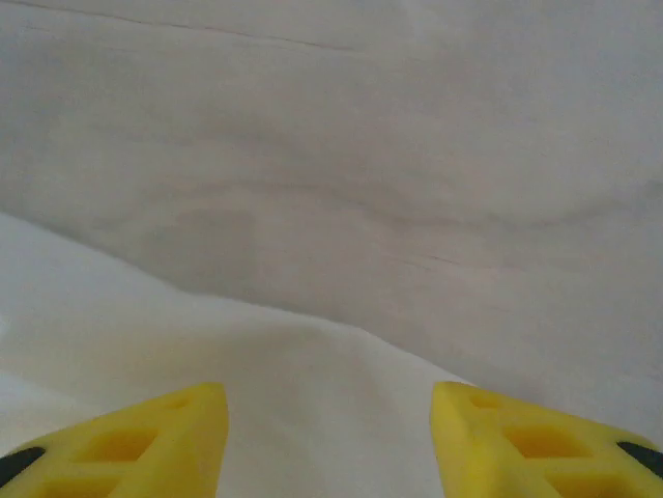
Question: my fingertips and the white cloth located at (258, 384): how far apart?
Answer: Around 3.4 centimetres, I'd say.

